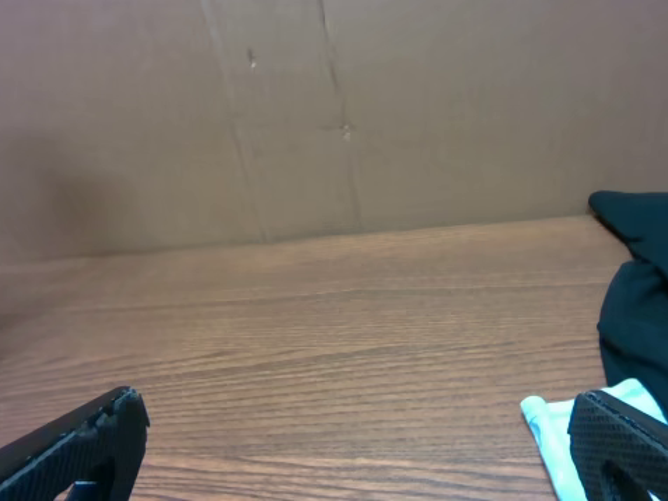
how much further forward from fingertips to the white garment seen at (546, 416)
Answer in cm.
16
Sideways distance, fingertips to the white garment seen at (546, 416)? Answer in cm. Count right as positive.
13
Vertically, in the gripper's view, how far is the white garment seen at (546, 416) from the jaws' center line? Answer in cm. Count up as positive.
-16
